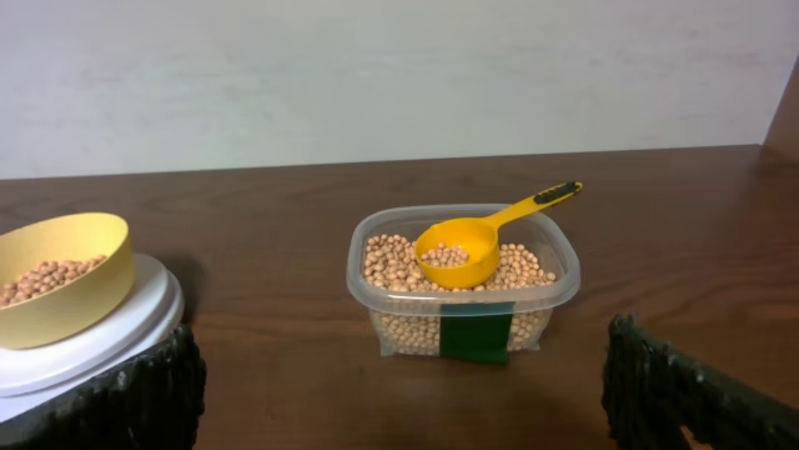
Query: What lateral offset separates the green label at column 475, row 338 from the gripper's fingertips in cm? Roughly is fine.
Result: 5 to the right
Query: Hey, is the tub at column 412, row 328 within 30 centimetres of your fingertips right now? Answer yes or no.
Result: Yes.
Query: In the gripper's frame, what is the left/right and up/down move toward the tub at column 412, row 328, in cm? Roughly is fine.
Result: 1 to the right / 11 down
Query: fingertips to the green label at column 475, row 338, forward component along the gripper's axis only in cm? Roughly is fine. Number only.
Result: 15
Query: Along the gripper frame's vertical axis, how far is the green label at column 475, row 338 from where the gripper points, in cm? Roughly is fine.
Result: 12 down
